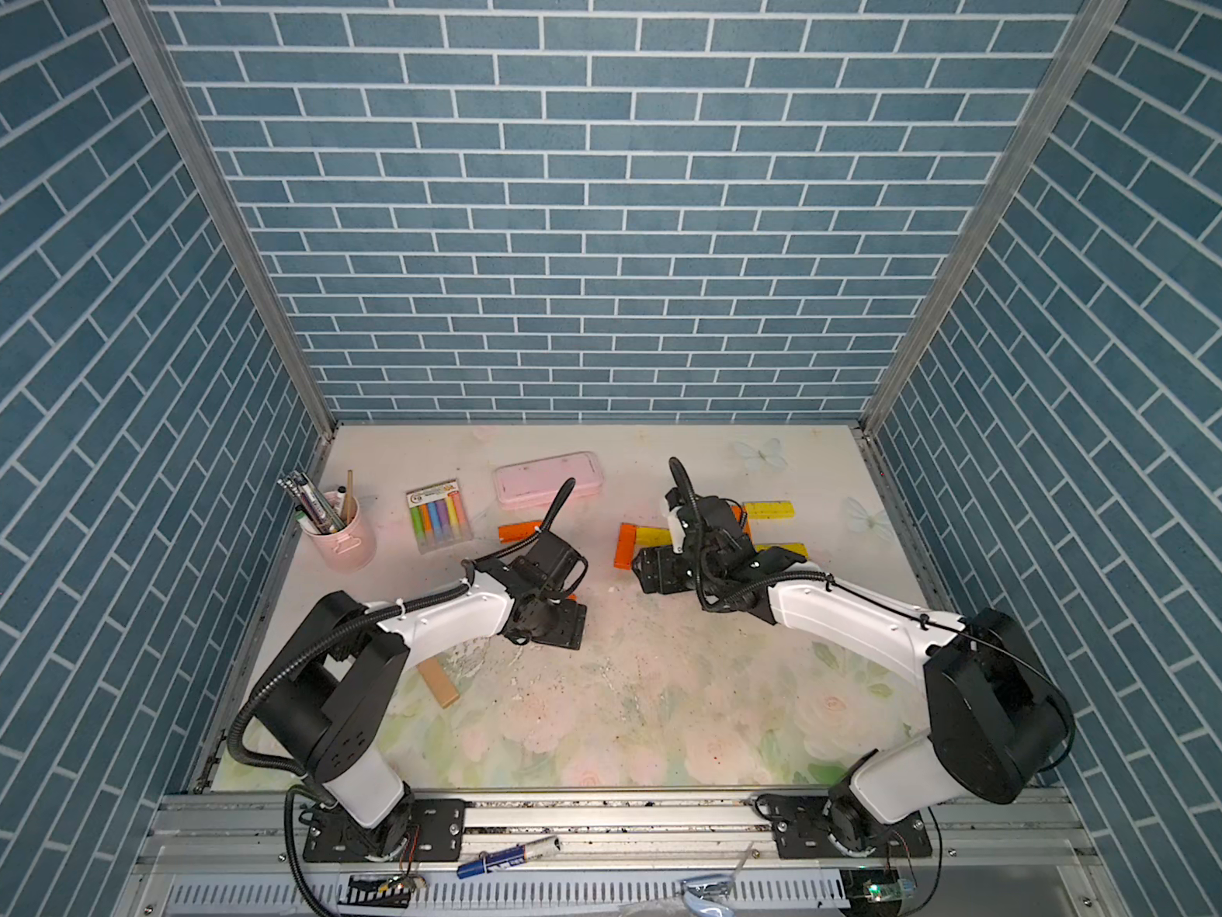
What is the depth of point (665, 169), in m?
0.86
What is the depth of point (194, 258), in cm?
84.9
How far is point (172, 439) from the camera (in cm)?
80.0
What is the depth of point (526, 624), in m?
0.69
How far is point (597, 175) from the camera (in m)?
0.87
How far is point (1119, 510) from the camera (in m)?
0.70
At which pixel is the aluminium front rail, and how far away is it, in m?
(224, 850), 0.740 m
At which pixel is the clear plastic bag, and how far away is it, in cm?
(707, 895), 69.7 cm
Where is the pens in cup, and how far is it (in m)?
(314, 509), 0.932 m
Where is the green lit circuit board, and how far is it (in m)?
(876, 894), 0.714 m
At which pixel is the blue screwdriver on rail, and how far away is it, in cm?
(500, 859), 71.7 cm
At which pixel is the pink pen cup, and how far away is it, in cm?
(351, 549), 94.2 cm
